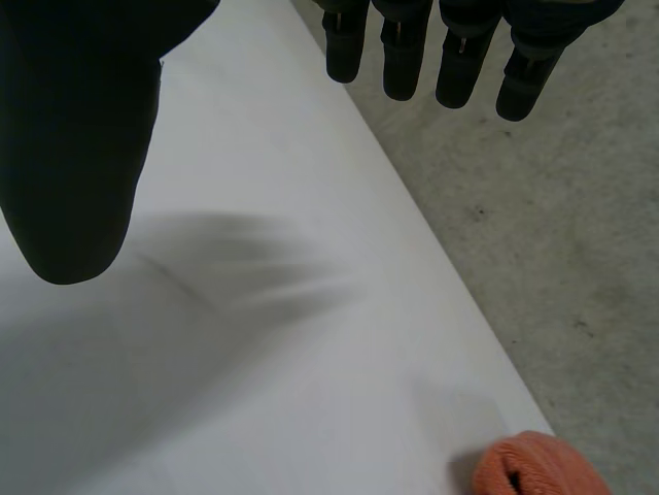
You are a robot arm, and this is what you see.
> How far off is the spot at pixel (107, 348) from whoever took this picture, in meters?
The depth is 0.154m.
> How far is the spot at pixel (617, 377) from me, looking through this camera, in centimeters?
Estimated at 52.4cm.
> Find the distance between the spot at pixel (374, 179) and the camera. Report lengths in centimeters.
It's roughly 54.1cm from the lens.
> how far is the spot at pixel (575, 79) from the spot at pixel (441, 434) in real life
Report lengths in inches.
Somewhere around 19.6in.
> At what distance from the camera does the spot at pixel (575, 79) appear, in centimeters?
53.9cm.
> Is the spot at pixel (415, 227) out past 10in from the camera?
yes
